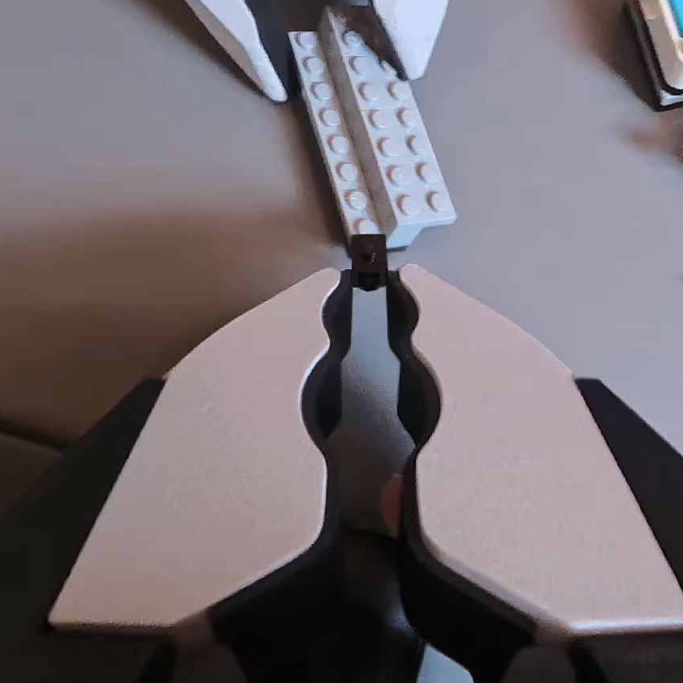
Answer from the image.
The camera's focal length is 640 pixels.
What's the camera depth reading for point (646,162)? (Unit: cm) Number only.
15.9

Using depth, how far is point (166,69) from point (676,502)? (Unit: cm) Number only.
17.6

Is point (534,17) at a shallower depth than point (676,502)? Yes or no?
No.

Which sits closer to the camera, point (514,553) or point (498,193), in this frame?
point (514,553)

Distance of point (41,294) from the lens? (Unit: cm) Number only.
18.3

Estimate how far from the lens point (166,69) is. (Unit: cm) Number only.
18.9

